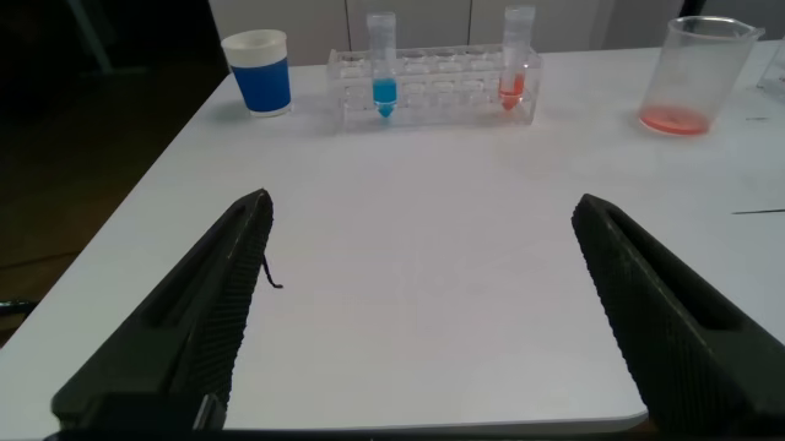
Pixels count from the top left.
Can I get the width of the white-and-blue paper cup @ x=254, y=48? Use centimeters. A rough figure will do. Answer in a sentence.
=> The white-and-blue paper cup @ x=254, y=48 is approximately 6cm in width.
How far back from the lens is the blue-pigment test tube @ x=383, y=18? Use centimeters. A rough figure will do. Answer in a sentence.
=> The blue-pigment test tube @ x=383, y=18 is at a depth of 42cm.
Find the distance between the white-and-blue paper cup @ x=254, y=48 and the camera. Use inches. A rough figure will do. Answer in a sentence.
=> The distance from the camera to the white-and-blue paper cup @ x=254, y=48 is 18in.
